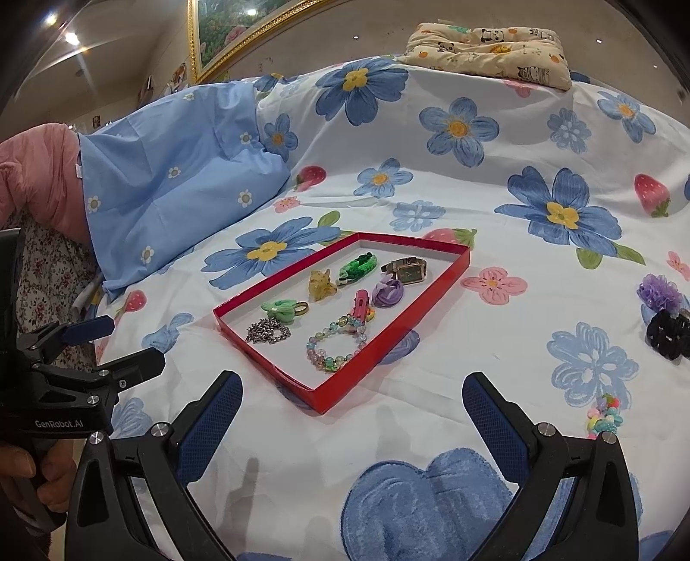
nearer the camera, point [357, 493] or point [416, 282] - Point [357, 493].
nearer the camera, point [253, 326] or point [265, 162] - Point [253, 326].
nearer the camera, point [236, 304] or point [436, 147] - Point [236, 304].
